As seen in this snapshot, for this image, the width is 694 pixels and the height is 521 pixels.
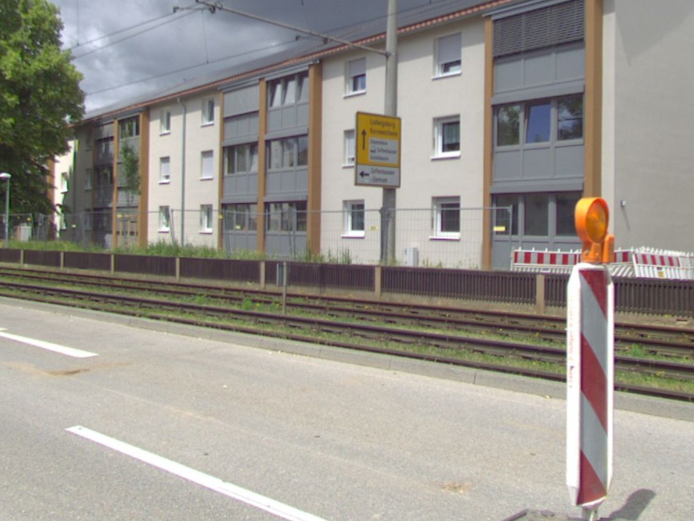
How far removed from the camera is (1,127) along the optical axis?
131 feet

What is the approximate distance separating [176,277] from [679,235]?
14.8 m

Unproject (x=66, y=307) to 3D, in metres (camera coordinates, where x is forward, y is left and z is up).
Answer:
(14.79, 5.57, -0.89)

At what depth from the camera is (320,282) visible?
1757 centimetres

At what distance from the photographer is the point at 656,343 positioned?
9760 millimetres

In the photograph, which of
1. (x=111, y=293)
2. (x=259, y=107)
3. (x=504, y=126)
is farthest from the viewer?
(x=259, y=107)

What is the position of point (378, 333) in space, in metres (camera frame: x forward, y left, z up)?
(10.99, -0.47, -1.03)

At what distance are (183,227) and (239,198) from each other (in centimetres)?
611

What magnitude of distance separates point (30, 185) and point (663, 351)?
132ft

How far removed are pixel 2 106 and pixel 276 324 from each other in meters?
34.6

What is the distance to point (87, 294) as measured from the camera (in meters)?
19.1

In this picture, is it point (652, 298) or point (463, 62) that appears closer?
point (652, 298)

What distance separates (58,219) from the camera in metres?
53.0

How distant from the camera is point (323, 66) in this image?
95.4 ft

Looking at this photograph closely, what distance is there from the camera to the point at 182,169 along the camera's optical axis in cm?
3819

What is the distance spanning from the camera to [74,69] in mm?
42546

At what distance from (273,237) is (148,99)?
18.3 m

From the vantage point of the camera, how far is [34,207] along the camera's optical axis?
43.7 metres

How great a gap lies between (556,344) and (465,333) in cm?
154

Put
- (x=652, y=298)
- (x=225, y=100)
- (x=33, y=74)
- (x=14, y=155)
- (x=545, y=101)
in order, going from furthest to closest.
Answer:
(x=14, y=155), (x=33, y=74), (x=225, y=100), (x=545, y=101), (x=652, y=298)

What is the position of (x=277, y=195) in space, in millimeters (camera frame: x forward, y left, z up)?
(31086, 2938, 2654)

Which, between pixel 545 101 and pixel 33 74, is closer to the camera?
pixel 545 101

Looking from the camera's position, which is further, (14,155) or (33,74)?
(14,155)
